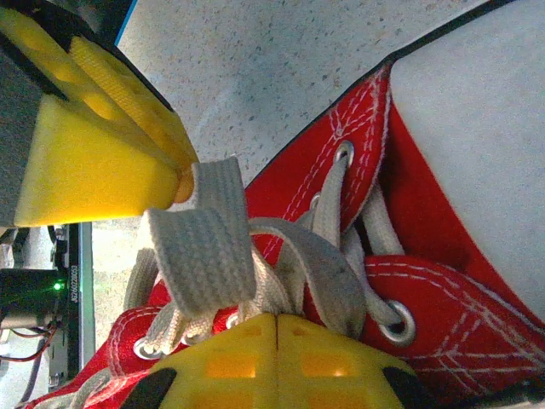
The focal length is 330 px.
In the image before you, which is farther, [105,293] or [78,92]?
[105,293]

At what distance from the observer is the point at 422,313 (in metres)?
0.06

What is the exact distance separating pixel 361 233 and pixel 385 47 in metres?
0.08

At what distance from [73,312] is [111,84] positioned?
32.3 centimetres

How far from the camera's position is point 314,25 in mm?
156

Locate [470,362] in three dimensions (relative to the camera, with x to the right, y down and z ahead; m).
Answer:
(0.034, 0.027, 0.058)

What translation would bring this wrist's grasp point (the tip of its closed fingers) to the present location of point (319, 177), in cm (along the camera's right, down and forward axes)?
(1.2, -4.4, 0.6)

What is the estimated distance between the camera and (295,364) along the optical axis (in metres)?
0.07

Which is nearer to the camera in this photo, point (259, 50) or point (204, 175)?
point (204, 175)

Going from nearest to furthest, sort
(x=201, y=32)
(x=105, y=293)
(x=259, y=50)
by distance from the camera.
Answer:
1. (x=259, y=50)
2. (x=201, y=32)
3. (x=105, y=293)

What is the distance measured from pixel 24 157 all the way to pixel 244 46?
154 millimetres

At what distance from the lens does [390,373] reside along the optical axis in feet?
0.20

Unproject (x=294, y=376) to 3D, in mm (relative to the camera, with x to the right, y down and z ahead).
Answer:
(4, 31, 60)

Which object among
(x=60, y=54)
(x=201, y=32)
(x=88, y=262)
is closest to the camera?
(x=60, y=54)

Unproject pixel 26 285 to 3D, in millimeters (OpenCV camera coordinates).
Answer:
(-253, 79, 338)

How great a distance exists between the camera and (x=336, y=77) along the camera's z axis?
0.462ft

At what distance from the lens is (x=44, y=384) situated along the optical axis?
1.274 feet

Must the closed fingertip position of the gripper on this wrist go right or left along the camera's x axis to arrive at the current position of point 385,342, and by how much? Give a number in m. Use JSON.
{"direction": "right", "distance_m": 0.022}

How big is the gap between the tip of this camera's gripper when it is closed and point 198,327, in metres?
0.02

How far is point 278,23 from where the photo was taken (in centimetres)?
17.8

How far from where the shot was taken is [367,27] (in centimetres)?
13.3

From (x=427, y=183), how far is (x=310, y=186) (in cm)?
4.1

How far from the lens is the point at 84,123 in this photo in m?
0.08

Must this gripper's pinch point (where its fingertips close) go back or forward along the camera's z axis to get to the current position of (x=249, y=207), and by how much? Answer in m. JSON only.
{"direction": "forward", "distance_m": 0.031}

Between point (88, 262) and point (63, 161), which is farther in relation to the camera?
point (88, 262)

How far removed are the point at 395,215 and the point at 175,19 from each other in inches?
11.47

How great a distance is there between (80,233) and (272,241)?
13.94 inches
